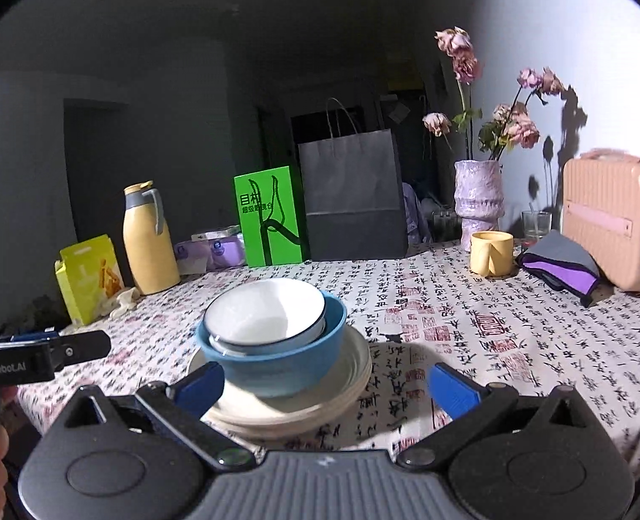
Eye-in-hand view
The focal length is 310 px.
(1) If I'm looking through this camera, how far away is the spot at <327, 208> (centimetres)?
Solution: 84.0 cm
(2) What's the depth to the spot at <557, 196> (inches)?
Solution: 32.4 in
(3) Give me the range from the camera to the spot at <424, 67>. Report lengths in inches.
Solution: 104.5 in
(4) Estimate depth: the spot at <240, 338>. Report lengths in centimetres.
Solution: 29.3 cm
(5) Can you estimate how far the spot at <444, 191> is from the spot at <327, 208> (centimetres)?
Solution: 246.5 cm
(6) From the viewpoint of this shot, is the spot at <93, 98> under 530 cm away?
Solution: Yes
